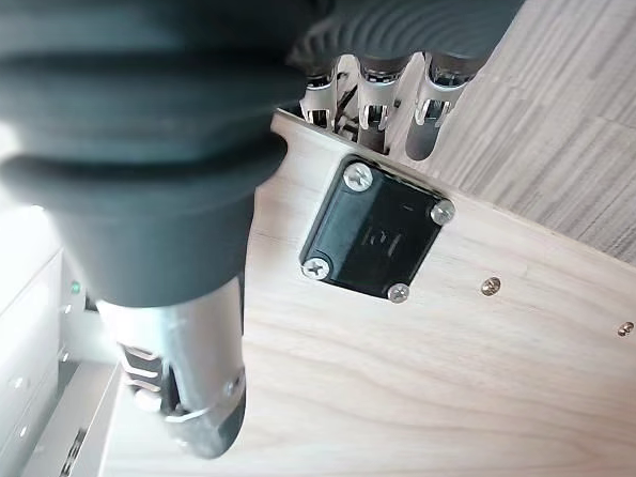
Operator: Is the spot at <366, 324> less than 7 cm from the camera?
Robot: nope
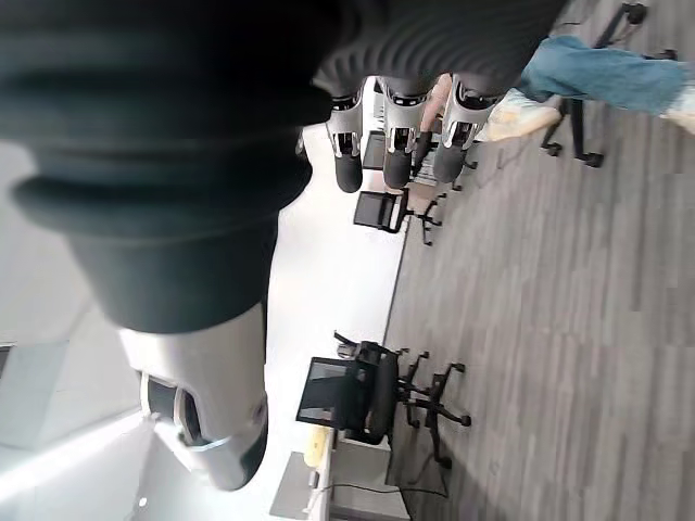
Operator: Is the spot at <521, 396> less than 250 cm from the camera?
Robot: yep
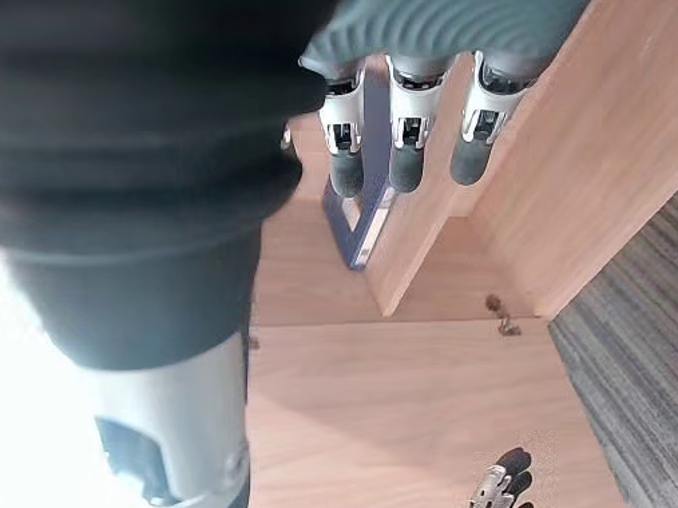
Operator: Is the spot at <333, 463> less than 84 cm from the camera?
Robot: yep
